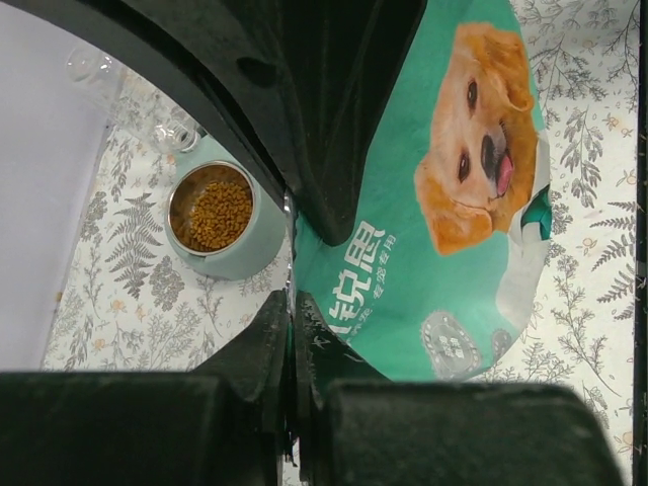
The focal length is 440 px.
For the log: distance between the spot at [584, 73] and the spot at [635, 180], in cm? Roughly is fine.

~13 centimetres

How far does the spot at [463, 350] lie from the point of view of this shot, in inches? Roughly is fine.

~9 inches

